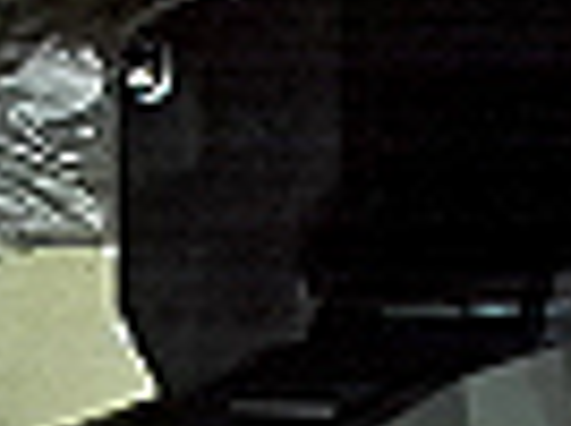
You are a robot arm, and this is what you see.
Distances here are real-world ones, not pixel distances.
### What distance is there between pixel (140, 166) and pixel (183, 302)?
122 millimetres

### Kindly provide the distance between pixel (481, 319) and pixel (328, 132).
216 millimetres

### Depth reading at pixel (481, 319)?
369 millimetres

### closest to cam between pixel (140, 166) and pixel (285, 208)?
Pixel (285, 208)

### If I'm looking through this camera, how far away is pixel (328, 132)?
543 millimetres

